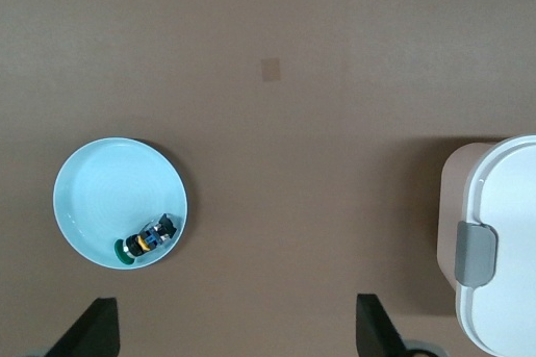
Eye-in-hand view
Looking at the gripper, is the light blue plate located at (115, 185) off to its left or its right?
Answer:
left
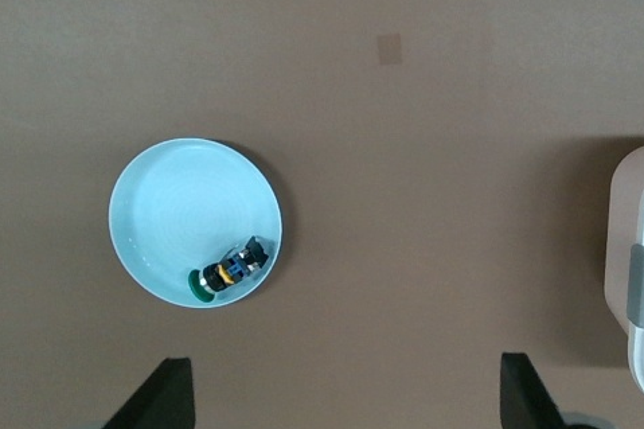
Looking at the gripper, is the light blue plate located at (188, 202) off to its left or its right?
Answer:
left
